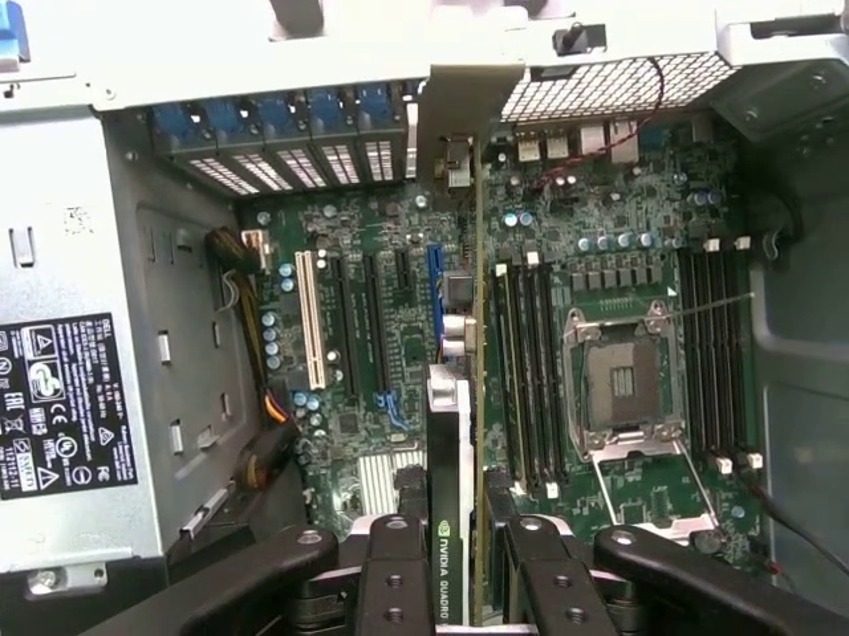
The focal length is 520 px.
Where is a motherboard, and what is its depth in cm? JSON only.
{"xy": [620, 403], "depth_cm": 34.6}
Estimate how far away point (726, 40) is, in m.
0.197
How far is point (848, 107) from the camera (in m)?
0.237
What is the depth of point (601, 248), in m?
0.335
